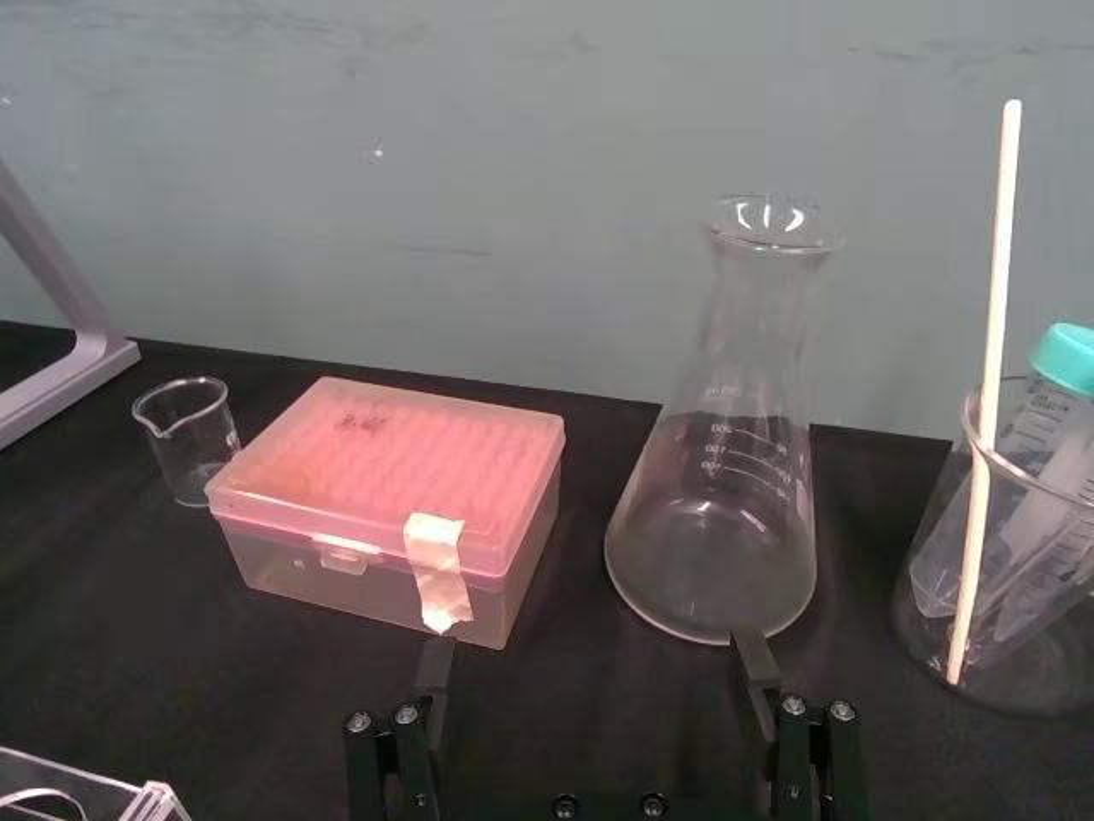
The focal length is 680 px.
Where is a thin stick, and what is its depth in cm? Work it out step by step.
Location: (987, 395)
Edges: (957, 682), (1016, 100)
Apparent size = √((1016 − 957)² + (682 − 100)²) = 585 px
Real size ≈ 19.8 cm
Depth = focal length × real size ÷ apparent size = 680 × 19.8 ÷ 585 = 23.0 cm
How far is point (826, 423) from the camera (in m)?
0.66
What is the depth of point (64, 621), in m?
0.26
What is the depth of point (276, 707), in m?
0.23
